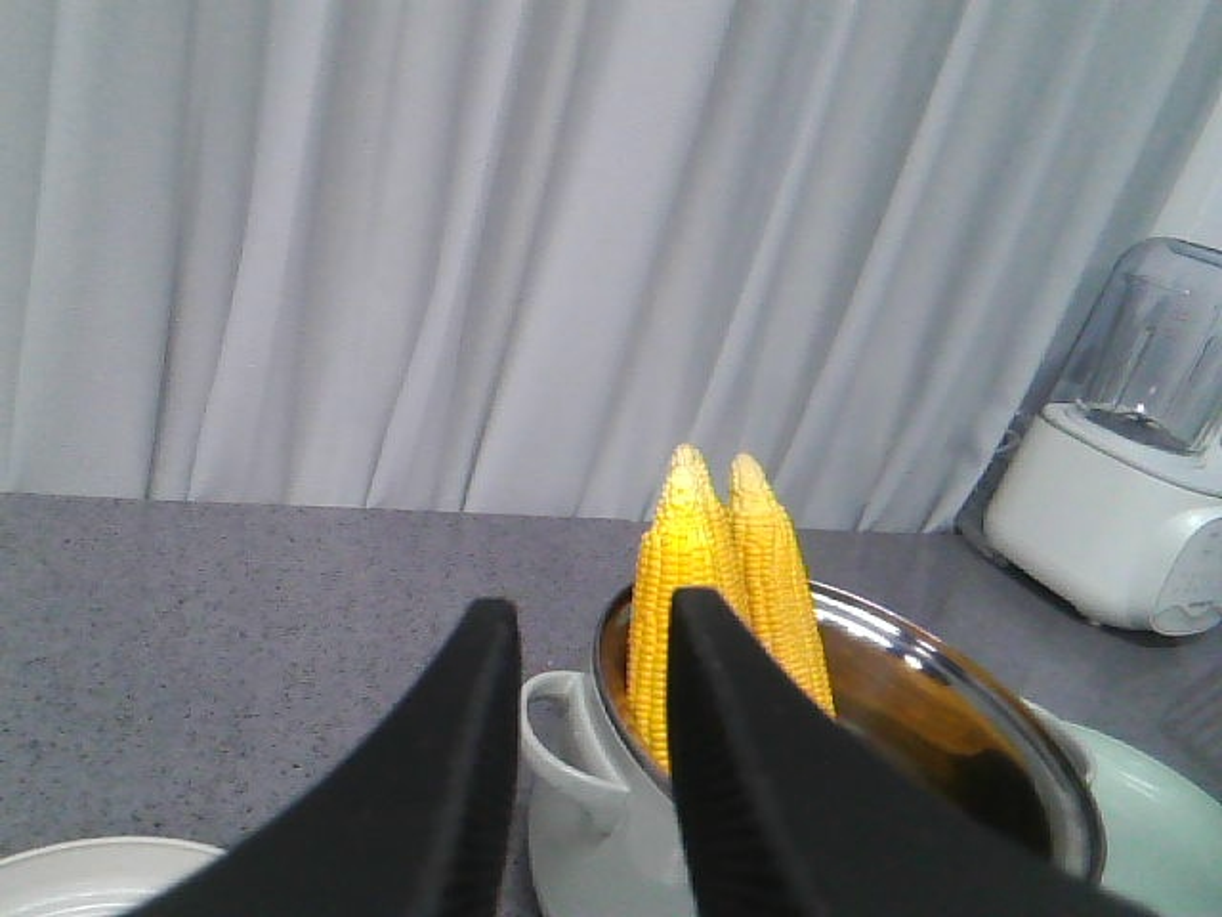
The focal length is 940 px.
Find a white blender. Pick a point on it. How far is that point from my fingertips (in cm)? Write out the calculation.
Where the fingertips would meet: at (591, 656), depth ≈ 12.0 cm
White blender: at (1104, 507), depth ≈ 90.4 cm
Ahead = object depth - fingertip depth = 90.4 - 12.0 = 78.4 cm
Right of the fingertips ≈ 48.9 cm
Down from the fingertips ≈ 5.2 cm
Total distance = √(ahead² + right² + down²) = √(78.4² + 48.9² + 5.2²) = 92.5 cm
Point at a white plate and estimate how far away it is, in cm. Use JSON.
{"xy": [96, 877], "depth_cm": 39.3}
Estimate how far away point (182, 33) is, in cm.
58.9
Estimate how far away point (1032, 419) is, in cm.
99.7
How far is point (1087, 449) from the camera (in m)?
0.920
